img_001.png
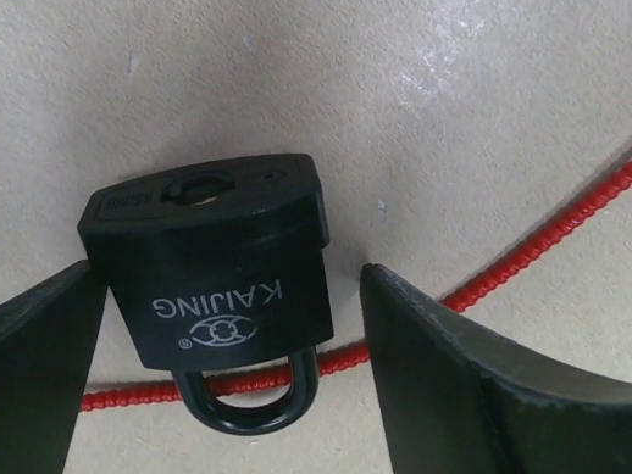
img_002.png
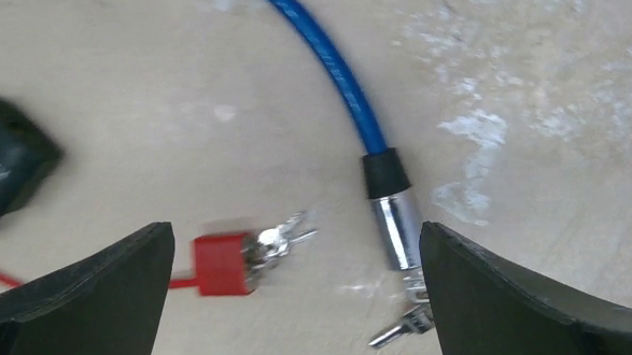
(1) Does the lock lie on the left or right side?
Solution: left
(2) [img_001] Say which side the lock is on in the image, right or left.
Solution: left
